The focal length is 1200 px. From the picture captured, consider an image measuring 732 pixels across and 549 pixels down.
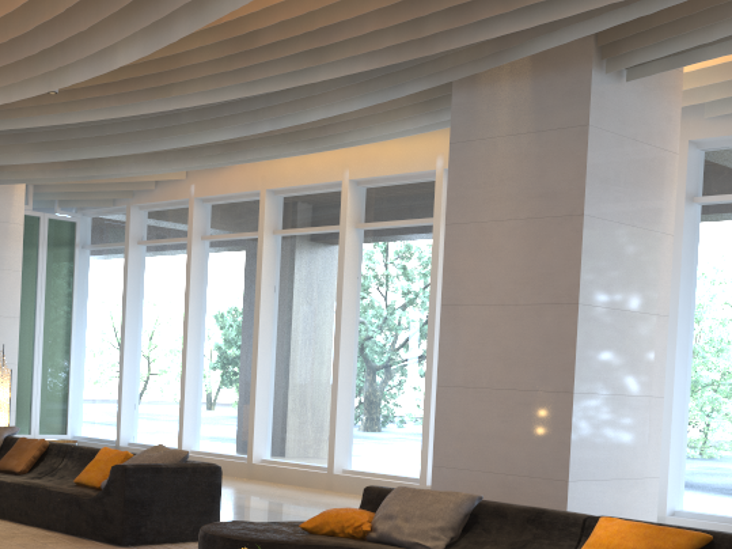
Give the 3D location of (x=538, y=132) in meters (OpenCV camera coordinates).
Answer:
(1.24, -1.01, 8.98)

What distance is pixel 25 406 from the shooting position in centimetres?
1657

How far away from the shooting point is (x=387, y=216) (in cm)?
1355

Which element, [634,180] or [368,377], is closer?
[634,180]

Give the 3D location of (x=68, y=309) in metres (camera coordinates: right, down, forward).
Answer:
(-4.28, 0.49, 17.17)

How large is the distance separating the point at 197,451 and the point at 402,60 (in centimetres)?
801

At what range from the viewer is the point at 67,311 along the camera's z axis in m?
17.2

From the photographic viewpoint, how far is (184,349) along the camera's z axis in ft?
50.7

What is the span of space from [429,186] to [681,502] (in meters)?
4.37

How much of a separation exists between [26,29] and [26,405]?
855 cm

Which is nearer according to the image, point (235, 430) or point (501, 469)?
point (501, 469)

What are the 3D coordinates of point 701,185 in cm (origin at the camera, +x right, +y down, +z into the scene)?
(296, -77, 1101)

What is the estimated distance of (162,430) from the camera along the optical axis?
15977mm

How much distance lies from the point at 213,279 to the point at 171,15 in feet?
24.1

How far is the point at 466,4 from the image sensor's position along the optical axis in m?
8.05

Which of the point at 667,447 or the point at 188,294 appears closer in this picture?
the point at 667,447

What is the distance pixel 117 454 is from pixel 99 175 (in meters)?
5.85

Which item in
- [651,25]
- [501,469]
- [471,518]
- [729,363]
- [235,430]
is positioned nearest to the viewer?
[471,518]

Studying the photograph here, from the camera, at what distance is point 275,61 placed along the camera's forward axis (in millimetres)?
9531

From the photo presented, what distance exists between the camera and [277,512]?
35.9 ft

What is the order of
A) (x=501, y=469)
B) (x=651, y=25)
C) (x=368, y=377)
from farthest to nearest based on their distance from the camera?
1. (x=368, y=377)
2. (x=501, y=469)
3. (x=651, y=25)

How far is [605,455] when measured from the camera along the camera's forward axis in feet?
28.9

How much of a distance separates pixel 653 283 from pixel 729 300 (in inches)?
66.3
